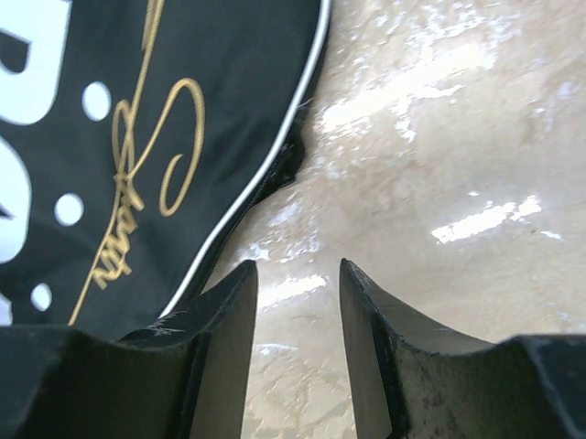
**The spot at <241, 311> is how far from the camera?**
Approximately 105 millimetres

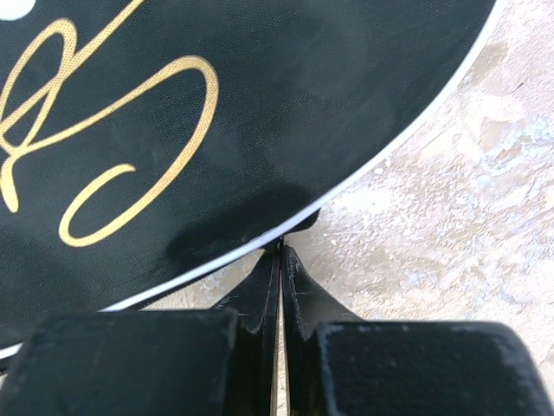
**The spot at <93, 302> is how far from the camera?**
Approximately 135 millimetres

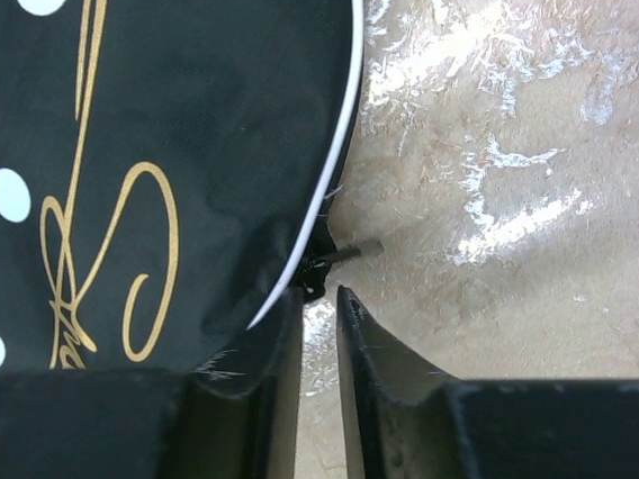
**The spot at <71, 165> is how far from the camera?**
Approximately 147 millimetres

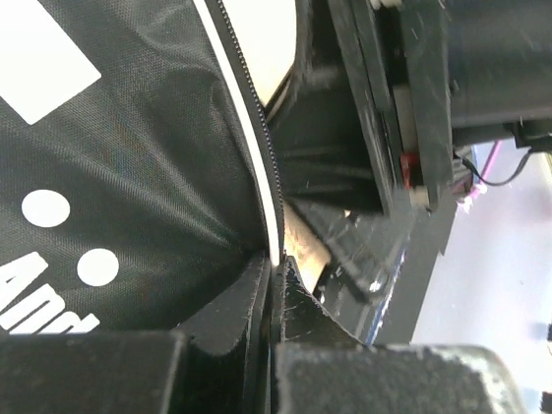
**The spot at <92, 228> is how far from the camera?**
Approximately 127 millimetres

